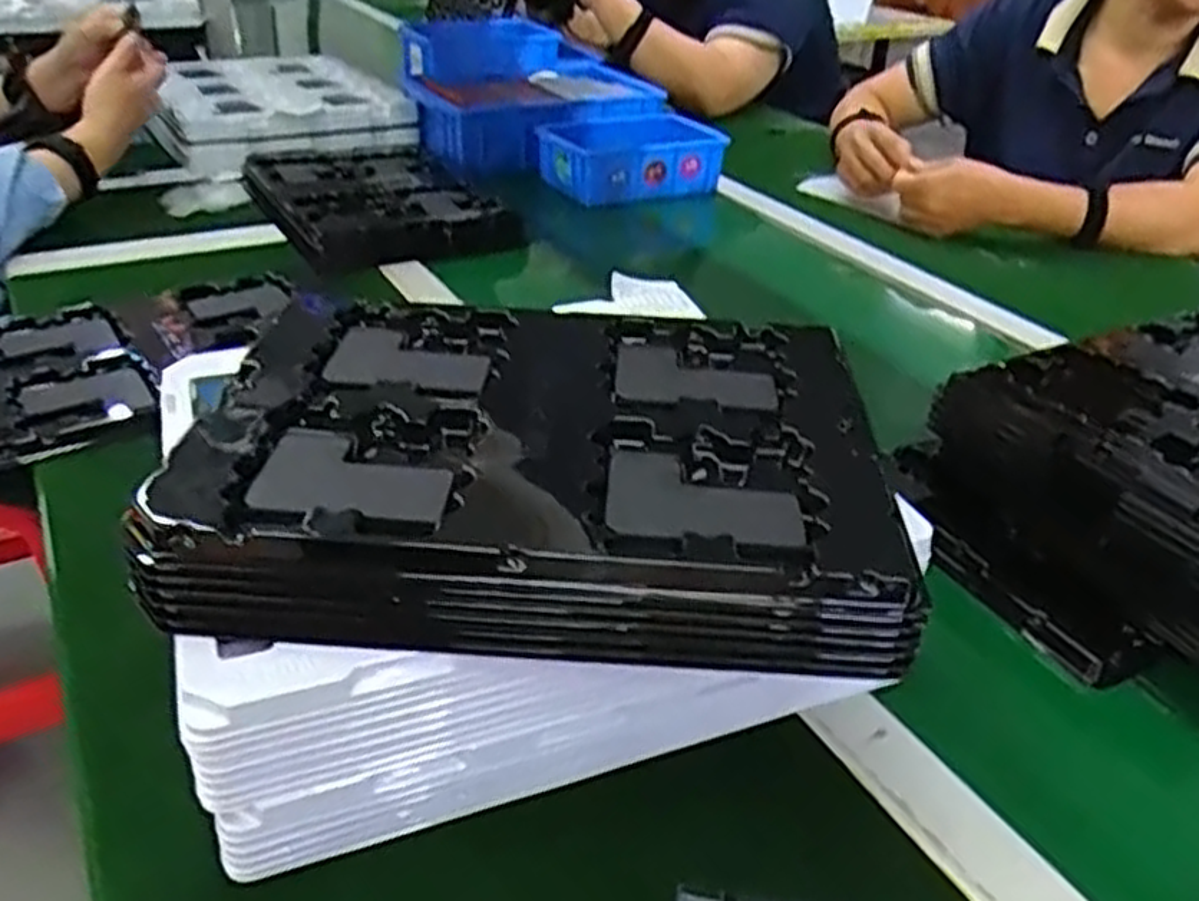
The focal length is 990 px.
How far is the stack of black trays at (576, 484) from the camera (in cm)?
45.9
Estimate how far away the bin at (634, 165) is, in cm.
123.4
